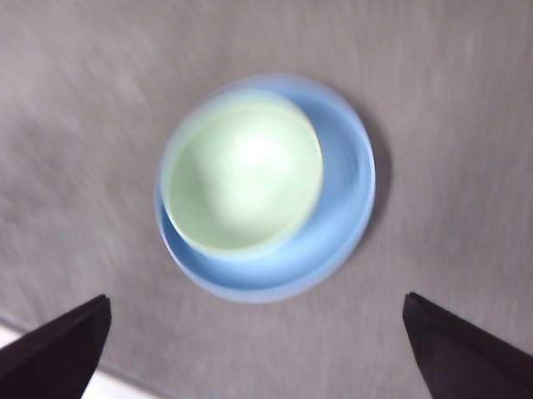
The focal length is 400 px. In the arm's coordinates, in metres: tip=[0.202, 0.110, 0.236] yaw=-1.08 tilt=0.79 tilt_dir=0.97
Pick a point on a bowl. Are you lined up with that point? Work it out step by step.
Bowl: pixel (242, 173)
Spot straight below the gripper: (371, 329)
Gap right in the image ≈ -0.102 m
Gap up in the image ≈ 0.137 m
Image right, in the arm's axes = (cos(yaw), sin(yaw)) = (cos(-1.08), sin(-1.08)) = (0.471, -0.882)
Image up, in the arm's axes = (-sin(yaw), cos(yaw)) = (0.882, 0.471)
Move = gap right × image right + gap up × image up = -0.102 × (0.471, -0.882) + 0.137 × (0.882, 0.471) = (0.073, 0.154) m
New position = tip + move = (0.202, 0.110) + (0.073, 0.154) = (0.275, 0.264) m
Distance to move = √(0.073² + 0.154²) = 0.170 m
Lined up (within 0.02 m)? 0.170 ≥ 0.02, so no
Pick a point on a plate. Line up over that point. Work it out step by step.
Plate: pixel (338, 220)
Spot straight below the gripper: (371, 329)
Gap right in the image ≈ -0.018 m
Gap up in the image ≈ 0.085 m
Image right, in the arm's axes = (cos(yaw), sin(yaw)) = (cos(-1.08), sin(-1.08)) = (0.471, -0.882)
Image up, in the arm's axes = (-sin(yaw), cos(yaw)) = (0.882, 0.471)
Move = gap right × image right + gap up × image up = -0.018 × (0.471, -0.882) + 0.085 × (0.882, 0.471) = (0.066, 0.056) m
New position = tip + move = (0.202, 0.110) + (0.066, 0.056) = (0.268, 0.166) m
Distance to move = √(0.066² + 0.056²) = 0.087 m
Already lined up (within 0.02 m)? 0.087 ≥ 0.02, so no
